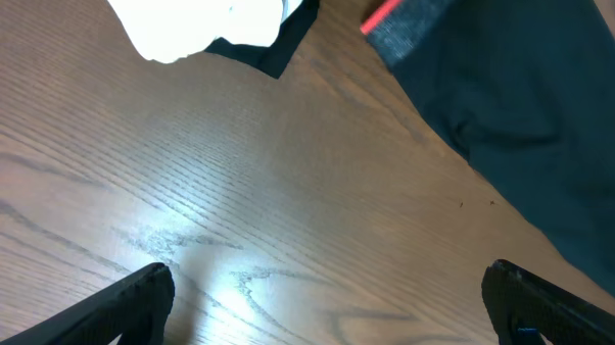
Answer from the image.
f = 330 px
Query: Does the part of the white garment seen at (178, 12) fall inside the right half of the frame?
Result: no
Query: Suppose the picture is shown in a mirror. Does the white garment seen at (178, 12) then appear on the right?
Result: yes
